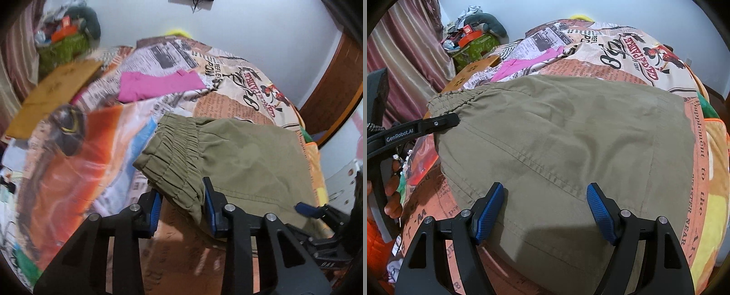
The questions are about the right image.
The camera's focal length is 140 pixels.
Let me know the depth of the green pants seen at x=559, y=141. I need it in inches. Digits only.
5.8
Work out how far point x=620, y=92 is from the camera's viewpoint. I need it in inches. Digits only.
7.4
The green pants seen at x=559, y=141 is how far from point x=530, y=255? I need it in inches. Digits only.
4.5
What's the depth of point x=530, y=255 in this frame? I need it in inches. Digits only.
3.4
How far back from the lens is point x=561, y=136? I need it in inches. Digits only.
6.0
